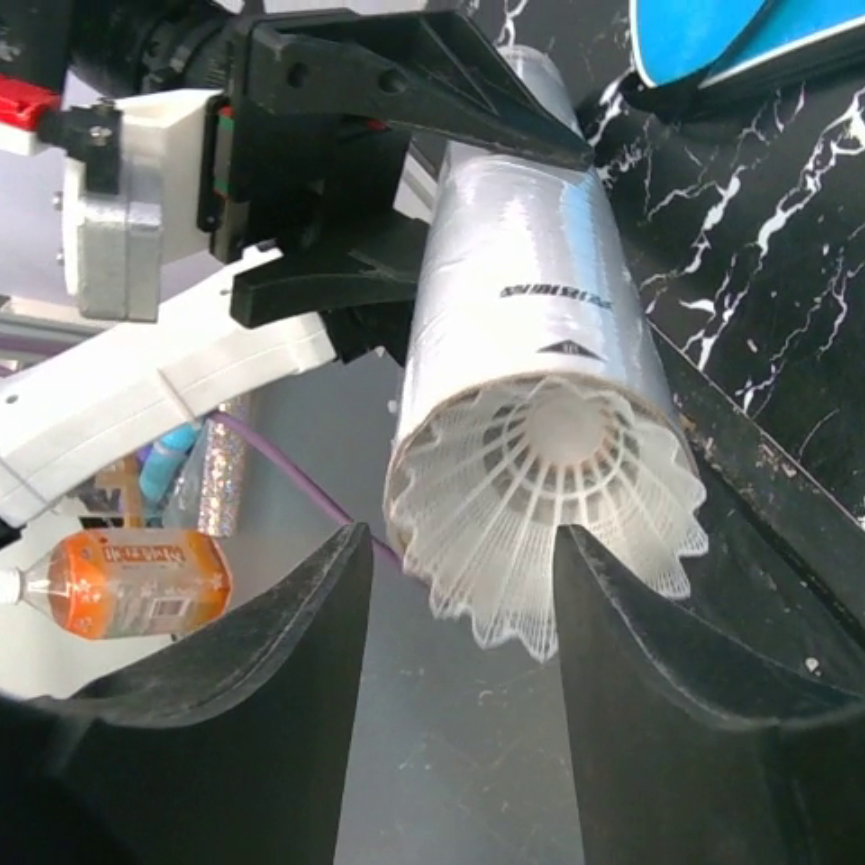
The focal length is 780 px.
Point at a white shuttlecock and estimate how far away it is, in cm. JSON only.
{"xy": [534, 458], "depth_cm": 17.8}
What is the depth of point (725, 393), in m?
0.389
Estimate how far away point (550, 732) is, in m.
0.456
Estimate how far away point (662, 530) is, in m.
0.167
